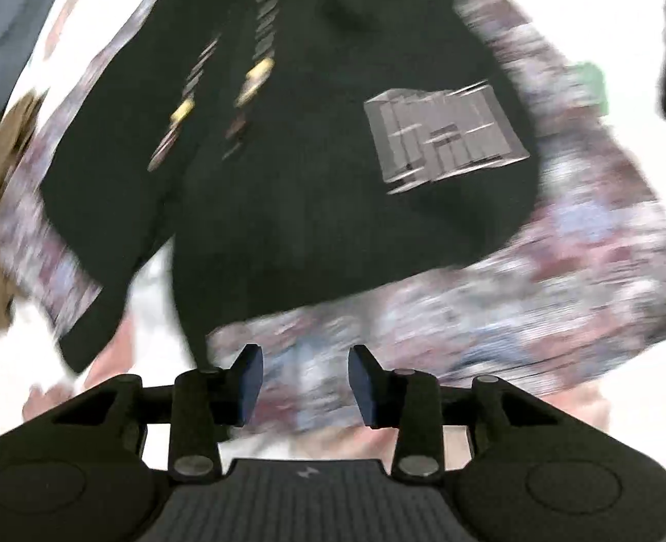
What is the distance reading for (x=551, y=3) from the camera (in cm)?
25.1

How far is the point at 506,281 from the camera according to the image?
22.0cm

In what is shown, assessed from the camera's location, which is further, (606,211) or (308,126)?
(308,126)

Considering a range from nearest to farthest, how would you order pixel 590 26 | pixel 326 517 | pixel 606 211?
1. pixel 326 517
2. pixel 606 211
3. pixel 590 26

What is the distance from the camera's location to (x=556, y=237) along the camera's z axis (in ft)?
0.698

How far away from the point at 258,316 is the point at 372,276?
0.082 m

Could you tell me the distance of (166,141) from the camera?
1.061ft

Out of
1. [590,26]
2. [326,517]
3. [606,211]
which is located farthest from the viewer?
[590,26]

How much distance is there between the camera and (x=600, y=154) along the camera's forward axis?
0.665ft

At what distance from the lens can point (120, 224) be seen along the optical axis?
1.022 feet

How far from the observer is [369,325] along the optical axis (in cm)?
24.1

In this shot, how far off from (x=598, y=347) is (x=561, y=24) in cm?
27.5

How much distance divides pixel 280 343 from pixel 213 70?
276 mm

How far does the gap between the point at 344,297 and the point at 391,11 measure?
25.7 centimetres

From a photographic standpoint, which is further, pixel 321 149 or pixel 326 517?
pixel 321 149

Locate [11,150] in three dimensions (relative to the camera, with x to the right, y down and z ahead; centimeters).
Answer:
(-50.5, -19.1, 42.0)

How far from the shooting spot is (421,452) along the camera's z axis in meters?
0.063

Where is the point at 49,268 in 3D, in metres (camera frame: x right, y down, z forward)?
(-0.303, -0.001, 0.328)

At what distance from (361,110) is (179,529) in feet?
0.929

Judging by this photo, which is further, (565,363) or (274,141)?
(274,141)

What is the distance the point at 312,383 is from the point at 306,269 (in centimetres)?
7.6

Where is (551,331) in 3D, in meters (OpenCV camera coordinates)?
(0.134, 0.037, 0.205)

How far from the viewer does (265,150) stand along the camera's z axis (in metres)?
0.286
